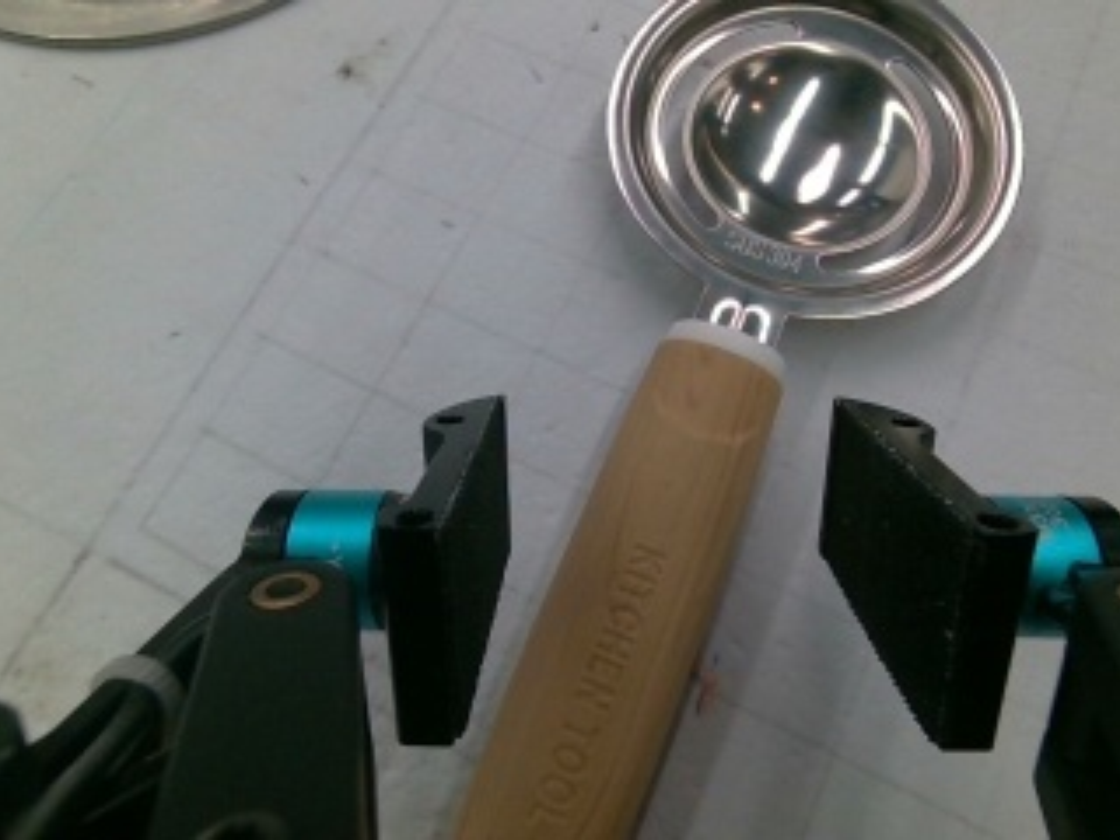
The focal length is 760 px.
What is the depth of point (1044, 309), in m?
0.138
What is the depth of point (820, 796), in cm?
11.3
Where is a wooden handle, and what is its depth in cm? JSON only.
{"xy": [572, 761], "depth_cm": 9.9}
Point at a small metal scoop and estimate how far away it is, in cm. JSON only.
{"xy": [813, 120], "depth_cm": 13.9}
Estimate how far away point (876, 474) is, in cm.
8.6
